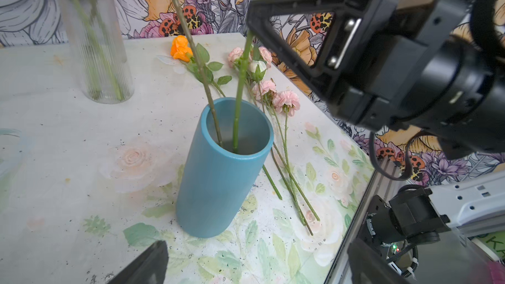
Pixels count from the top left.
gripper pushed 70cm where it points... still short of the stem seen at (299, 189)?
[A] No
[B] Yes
A
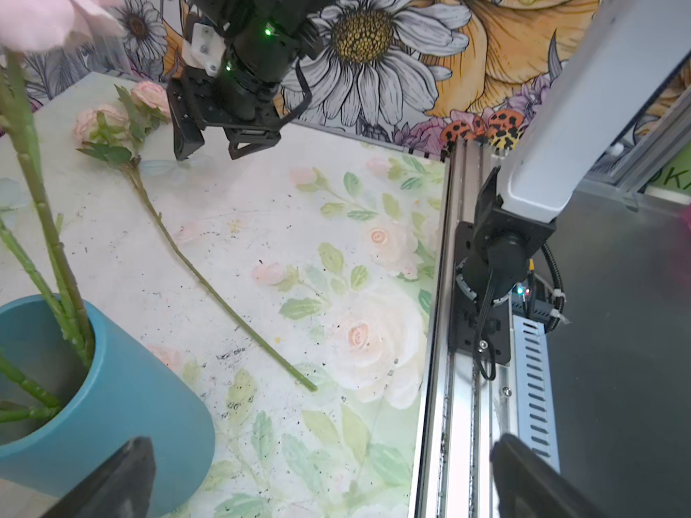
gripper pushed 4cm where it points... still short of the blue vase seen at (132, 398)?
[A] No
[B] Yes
B
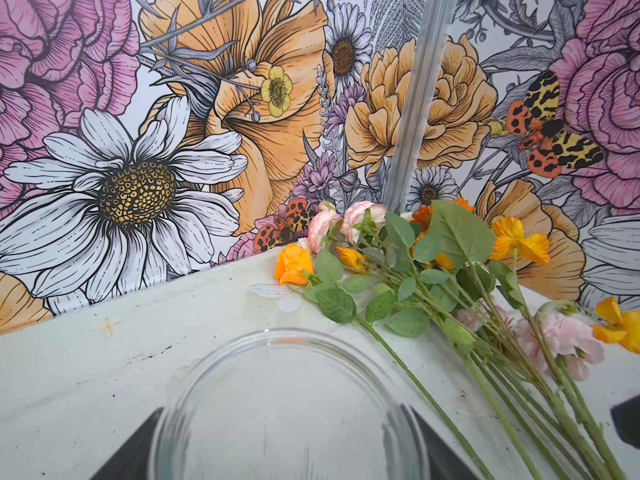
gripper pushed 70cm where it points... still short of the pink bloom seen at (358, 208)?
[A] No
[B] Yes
A
